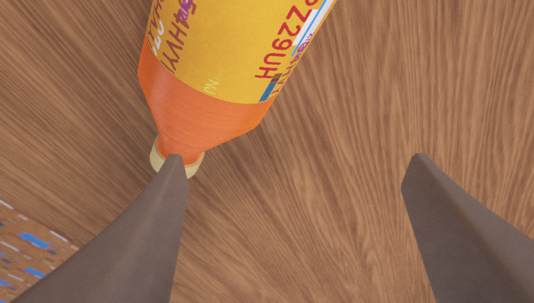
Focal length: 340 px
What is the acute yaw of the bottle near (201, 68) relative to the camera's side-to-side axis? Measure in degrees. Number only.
64

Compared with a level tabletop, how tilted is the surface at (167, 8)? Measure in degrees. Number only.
50

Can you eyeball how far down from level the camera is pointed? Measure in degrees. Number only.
42

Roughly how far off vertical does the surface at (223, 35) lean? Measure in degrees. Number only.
80

